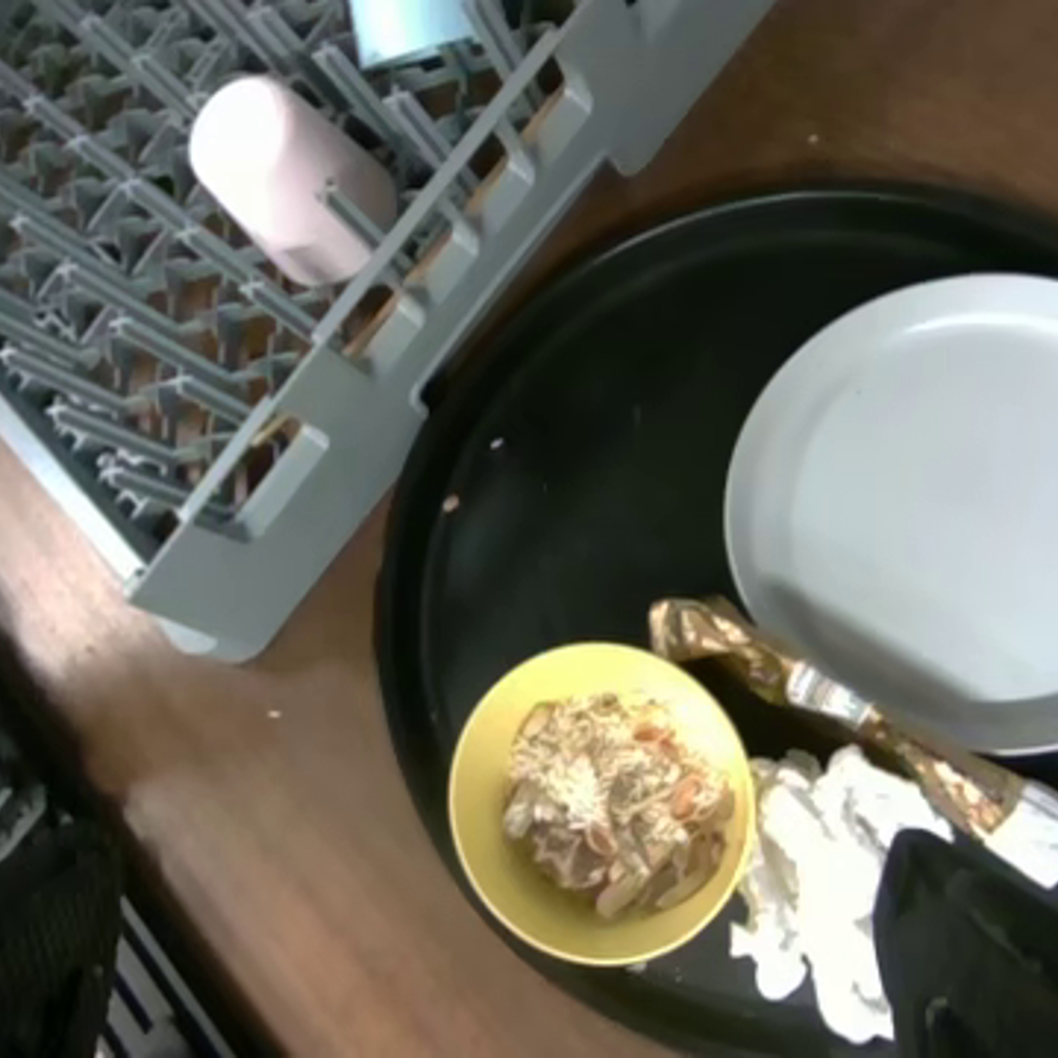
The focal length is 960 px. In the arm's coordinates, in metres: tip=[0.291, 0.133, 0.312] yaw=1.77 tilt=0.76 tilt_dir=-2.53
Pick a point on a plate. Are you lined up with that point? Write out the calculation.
Plate: pixel (1000, 512)
Spot straight below the gripper: (765, 802)
Error right in the image ≈ 0.094 m
Error up in the image ≈ 0.110 m
Image right, in the arm's axes = (cos(yaw), sin(yaw)) = (cos(1.77), sin(1.77)) = (-0.198, 0.980)
Image up, in the arm's axes = (-sin(yaw), cos(yaw)) = (-0.980, -0.198)
Move = error right × image right + error up × image up = 0.094 × (-0.198, 0.980) + 0.110 × (-0.980, -0.198) = (-0.126, 0.070) m
Goal = tip + move = (0.291, 0.133) + (-0.126, 0.070) = (0.165, 0.203) m
Length of the move = √((-0.126)² + 0.070²) = 0.144 m
Lined up (within 0.02 m)? 0.144 ≥ 0.02, so no
